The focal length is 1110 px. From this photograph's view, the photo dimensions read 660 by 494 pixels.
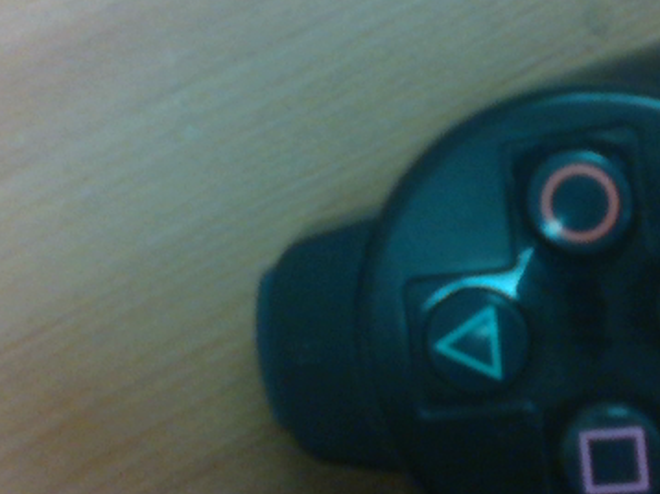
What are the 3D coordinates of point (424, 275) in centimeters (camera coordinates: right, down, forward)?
(0.8, 0.2, 9.5)

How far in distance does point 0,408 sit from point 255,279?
3.1cm

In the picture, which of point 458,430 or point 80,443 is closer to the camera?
point 458,430

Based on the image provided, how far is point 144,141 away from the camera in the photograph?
12.9 centimetres

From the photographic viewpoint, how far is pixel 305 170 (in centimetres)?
13.0

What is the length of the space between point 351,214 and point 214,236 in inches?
0.62

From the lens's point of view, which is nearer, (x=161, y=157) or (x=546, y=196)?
(x=546, y=196)

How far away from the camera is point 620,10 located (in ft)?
0.43

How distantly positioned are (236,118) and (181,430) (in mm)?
36

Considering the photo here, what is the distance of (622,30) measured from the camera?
0.428 ft

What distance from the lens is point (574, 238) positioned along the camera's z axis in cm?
9.3

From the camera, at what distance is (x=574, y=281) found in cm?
9.4

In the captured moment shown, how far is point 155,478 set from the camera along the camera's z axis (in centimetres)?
13.1

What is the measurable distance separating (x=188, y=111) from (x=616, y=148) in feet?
0.18

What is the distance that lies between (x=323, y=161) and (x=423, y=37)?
1.9 cm

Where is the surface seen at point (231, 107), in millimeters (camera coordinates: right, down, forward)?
(-11, -16, 129)

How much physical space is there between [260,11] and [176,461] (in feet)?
0.17

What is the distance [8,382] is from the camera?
0.13 meters

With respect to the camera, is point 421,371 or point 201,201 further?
point 201,201

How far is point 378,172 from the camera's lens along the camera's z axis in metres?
0.13

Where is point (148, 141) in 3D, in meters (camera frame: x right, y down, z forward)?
(-0.021, -0.012, 0.129)
